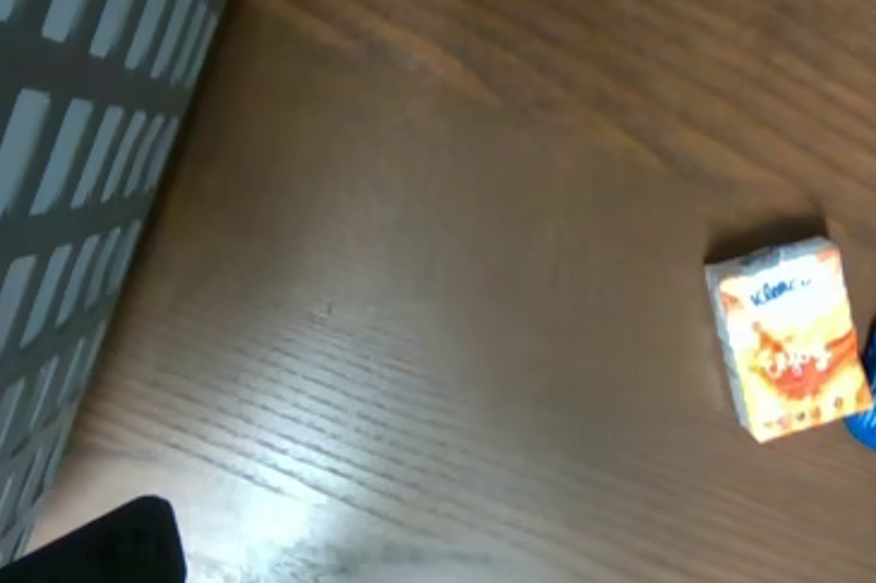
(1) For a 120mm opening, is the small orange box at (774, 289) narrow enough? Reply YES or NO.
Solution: YES
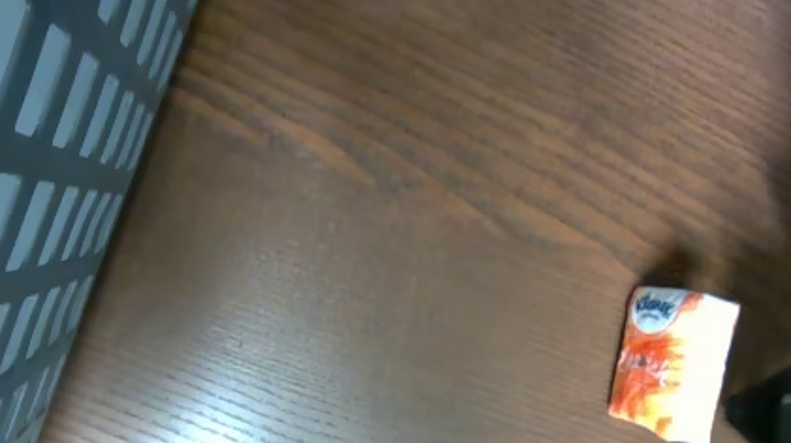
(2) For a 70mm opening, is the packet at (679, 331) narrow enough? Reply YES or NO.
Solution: YES
